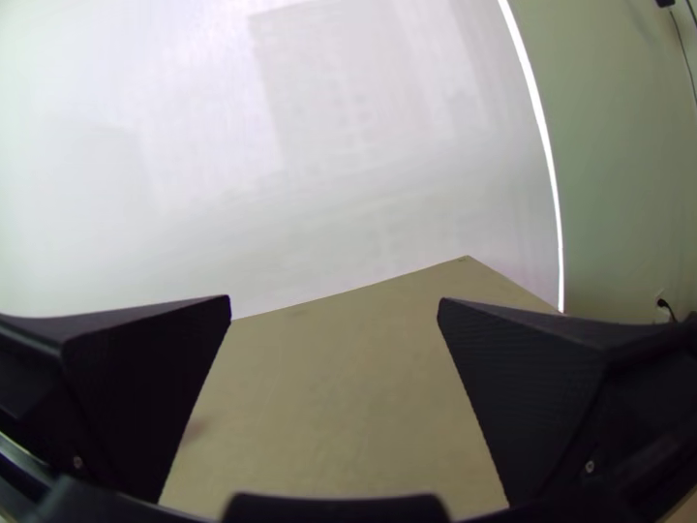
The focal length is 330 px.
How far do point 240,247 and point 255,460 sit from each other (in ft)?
1.321

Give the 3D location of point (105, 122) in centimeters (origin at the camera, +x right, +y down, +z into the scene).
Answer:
(-48.4, -26.0, 48.5)

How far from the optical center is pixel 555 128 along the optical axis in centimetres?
57.5

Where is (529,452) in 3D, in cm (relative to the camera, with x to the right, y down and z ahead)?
(4.1, 4.5, 5.8)

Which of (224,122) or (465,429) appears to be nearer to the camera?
(465,429)

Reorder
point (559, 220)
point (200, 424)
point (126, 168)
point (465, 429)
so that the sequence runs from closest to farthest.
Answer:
point (465, 429), point (200, 424), point (126, 168), point (559, 220)

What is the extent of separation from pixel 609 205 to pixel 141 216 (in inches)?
35.66

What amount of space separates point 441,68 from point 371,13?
17.3cm

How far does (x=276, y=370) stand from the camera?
386 millimetres

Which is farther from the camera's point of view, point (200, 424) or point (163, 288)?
point (163, 288)

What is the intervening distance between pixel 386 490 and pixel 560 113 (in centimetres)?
71.4

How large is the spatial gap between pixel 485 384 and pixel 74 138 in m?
0.779

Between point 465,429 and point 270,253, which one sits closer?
point 465,429

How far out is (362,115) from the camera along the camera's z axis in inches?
21.41

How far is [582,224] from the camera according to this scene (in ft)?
1.925

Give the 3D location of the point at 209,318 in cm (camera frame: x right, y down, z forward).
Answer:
(-4.1, 1.8, 9.3)

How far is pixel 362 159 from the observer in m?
0.562

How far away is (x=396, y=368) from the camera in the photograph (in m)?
0.333

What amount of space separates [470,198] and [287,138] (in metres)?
0.360

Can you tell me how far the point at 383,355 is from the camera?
1.192 feet

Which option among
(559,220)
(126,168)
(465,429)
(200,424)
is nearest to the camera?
(465,429)

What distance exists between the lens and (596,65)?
0.397 m

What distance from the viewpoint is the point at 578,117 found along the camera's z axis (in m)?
0.499
